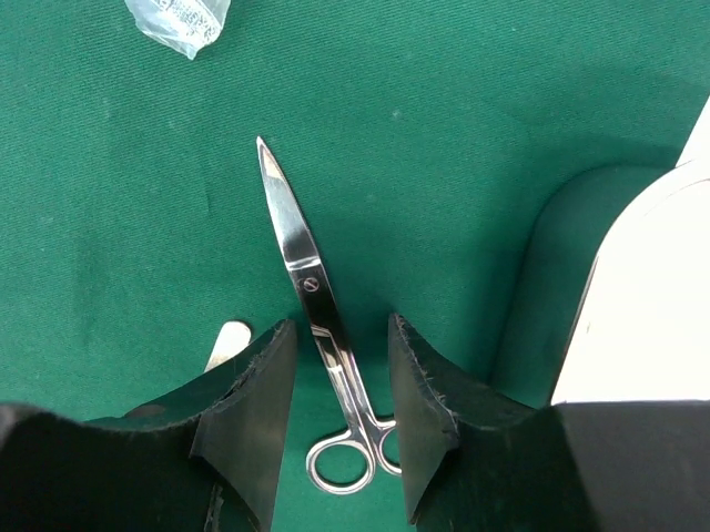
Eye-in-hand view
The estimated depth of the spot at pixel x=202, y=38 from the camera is 11.5 centimetres.
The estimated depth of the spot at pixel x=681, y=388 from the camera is 17.1 centimetres.
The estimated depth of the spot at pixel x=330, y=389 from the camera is 15.9 centimetres.
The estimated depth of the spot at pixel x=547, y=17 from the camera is 12.3 centimetres.
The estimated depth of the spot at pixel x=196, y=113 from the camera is 12.4 centimetres.
